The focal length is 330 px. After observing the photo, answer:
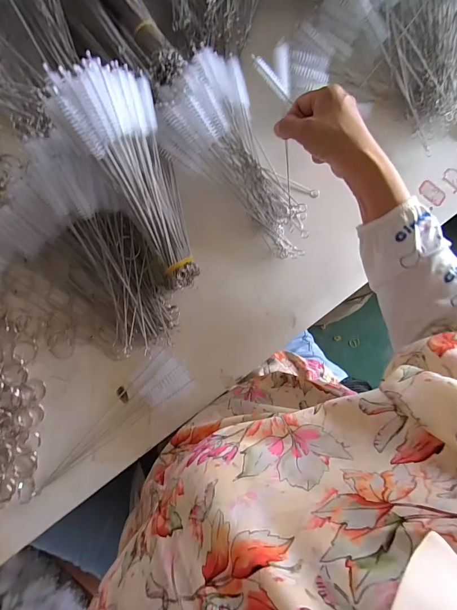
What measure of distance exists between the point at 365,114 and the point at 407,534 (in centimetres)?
45.0

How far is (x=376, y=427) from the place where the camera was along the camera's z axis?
21.3cm

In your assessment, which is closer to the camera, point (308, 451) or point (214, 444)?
point (308, 451)

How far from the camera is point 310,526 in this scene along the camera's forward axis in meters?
0.169

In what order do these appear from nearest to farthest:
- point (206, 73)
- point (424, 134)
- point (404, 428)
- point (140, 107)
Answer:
point (404, 428)
point (140, 107)
point (206, 73)
point (424, 134)

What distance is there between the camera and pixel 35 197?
0.318 metres

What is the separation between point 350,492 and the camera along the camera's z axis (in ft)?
0.579

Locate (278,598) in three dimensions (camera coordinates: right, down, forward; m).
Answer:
(0.022, 0.128, 0.142)

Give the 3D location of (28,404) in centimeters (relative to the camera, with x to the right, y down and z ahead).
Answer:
(-21.5, 10.6, 34.9)

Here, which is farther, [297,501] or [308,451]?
[308,451]

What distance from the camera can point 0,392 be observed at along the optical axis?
34.4 centimetres

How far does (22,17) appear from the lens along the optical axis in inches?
13.28

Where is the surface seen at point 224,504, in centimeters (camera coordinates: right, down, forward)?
(-0.3, 12.1, 19.7)

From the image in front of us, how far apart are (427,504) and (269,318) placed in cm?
25.6

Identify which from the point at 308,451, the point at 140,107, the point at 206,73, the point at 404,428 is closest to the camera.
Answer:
the point at 404,428

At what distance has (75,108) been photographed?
0.264m

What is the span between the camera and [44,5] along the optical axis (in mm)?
342

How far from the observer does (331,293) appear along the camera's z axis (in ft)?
1.323

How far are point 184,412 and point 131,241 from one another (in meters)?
0.195

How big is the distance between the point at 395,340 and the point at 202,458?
0.231 metres

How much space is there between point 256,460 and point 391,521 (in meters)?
0.090

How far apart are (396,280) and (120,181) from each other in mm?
277

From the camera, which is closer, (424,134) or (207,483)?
(207,483)
